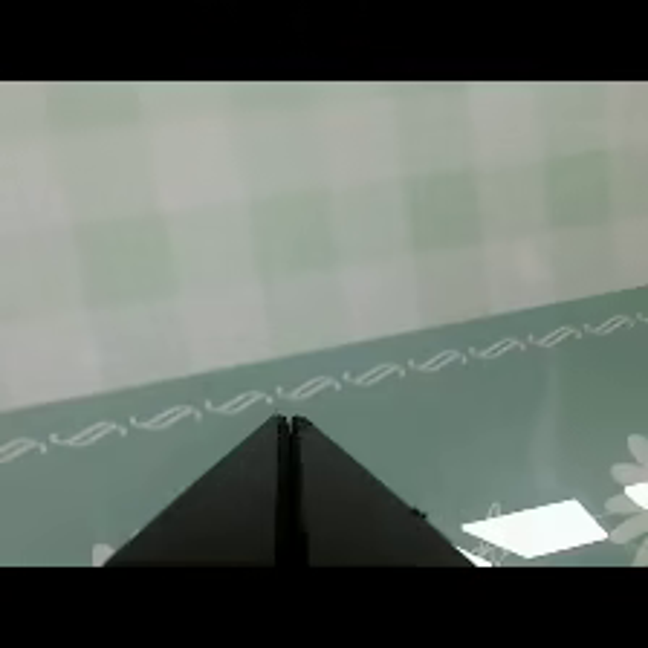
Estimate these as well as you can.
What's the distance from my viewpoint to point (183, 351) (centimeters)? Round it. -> About 32 cm.
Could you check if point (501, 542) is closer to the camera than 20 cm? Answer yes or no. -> No.
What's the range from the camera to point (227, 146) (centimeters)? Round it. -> About 32 cm.
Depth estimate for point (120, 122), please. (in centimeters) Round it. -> About 31 cm.
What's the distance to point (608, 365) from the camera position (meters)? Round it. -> About 0.39 m.
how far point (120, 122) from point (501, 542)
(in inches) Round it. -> About 12 in.
